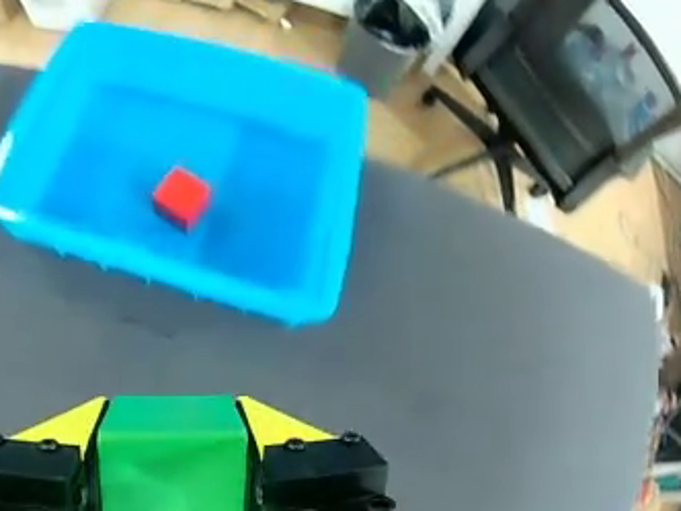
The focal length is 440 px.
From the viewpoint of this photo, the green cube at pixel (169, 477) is 3.3 inches away.
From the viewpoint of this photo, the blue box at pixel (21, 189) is 9.1 inches away.
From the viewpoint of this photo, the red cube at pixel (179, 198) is 10.5 inches away.
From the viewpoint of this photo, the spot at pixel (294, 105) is 12.5 inches away.
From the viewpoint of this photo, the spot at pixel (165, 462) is 3.3 inches away.
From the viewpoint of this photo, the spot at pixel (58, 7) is 37.6 inches away.
